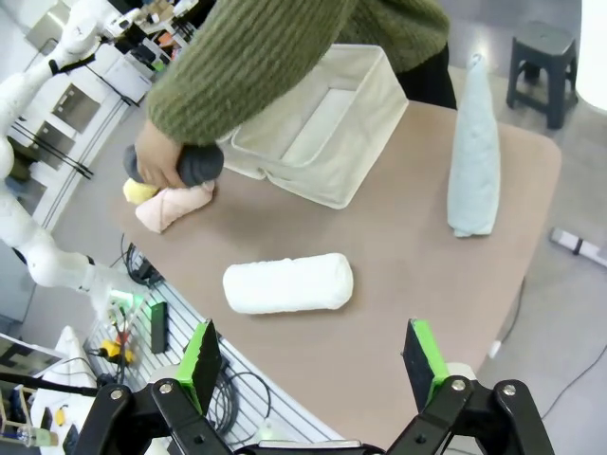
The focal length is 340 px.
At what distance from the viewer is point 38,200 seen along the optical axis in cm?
330.1

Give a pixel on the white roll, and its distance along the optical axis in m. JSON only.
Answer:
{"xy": [286, 282], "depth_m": 0.524}

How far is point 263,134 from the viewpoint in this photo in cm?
69.0

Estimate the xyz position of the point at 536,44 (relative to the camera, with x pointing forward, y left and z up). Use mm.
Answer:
(1105, -1001, 836)

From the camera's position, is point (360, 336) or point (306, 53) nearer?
point (306, 53)

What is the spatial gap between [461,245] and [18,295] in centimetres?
457.5

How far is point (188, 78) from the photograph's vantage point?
0.331 m

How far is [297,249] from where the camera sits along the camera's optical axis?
0.638m

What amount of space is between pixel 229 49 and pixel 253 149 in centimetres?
37.6

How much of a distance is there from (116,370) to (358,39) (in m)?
1.157

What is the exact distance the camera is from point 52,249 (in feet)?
2.568

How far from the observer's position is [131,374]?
0.913m

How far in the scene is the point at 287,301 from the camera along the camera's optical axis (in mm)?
529

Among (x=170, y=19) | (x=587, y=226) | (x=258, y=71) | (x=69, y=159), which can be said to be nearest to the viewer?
(x=258, y=71)

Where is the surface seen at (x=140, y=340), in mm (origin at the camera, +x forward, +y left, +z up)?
(956, 522, -331)

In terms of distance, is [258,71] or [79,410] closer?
[258,71]

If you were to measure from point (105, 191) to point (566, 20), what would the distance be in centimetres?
424.4

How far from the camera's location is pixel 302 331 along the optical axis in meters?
0.567
